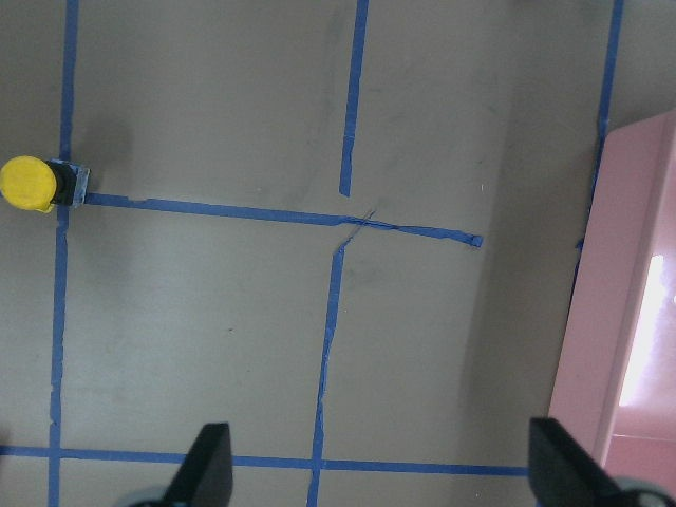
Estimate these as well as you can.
How far away from the viewer does the spot at pixel 620,212 sit?
a: 41.8cm b: 331.2cm c: 83.3cm d: 166.1cm
a
Compute the depth of the spot at pixel 540,230 in camera coordinates.
a: 73.3cm b: 115.5cm c: 46.5cm d: 182.0cm
c
If I'm looking through this camera, how far away is the spot at pixel 209,296?
a: 44.5cm b: 182.2cm c: 90.0cm
a
If I drew a straight line from the spot at pixel 620,212 to the spot at pixel 540,230, how long would it be?
a: 0.9cm b: 3.5cm c: 1.8cm d: 7.0cm
d
Can you measure the spot at pixel 209,296 to the spot at pixel 183,405?
a: 5.0cm b: 2.3cm c: 10.6cm
c
Would the spot at pixel 233,276 be more than 20cm from the camera in this shot?
a: No b: Yes
b
Report the depth value at the spot at pixel 183,405.
a: 83.1cm b: 45.5cm c: 24.9cm
b
